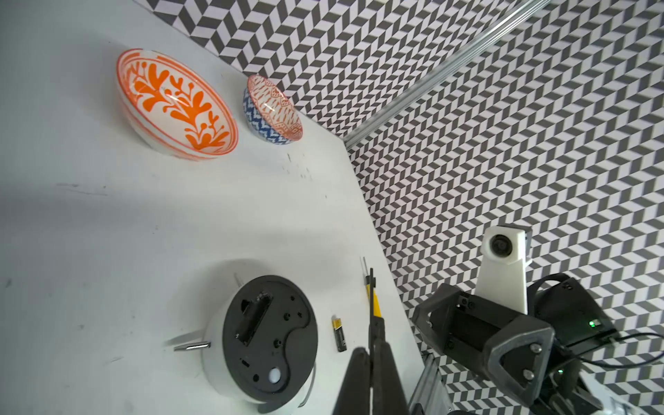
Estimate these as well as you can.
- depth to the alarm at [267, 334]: 25 centimetres
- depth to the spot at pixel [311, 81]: 59 centimetres
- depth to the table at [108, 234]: 21 centimetres
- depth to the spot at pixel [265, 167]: 43 centimetres
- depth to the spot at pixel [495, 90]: 65 centimetres
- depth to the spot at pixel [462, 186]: 68 centimetres
